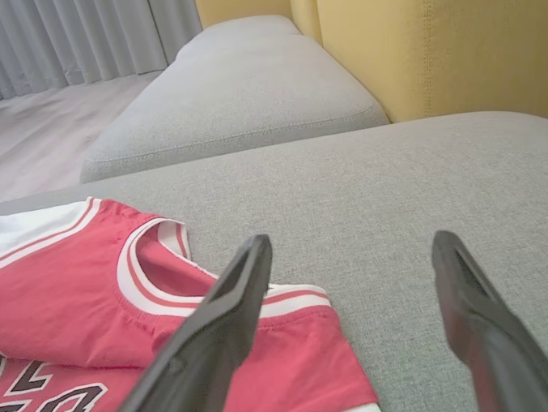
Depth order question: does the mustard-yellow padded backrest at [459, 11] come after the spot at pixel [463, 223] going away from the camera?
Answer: yes
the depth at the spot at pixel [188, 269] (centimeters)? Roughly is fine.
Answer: 26 cm
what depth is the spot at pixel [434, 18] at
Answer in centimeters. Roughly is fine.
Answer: 57 cm
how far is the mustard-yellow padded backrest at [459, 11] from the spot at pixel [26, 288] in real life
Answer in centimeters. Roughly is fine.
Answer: 61 cm
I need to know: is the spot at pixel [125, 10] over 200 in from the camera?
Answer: no
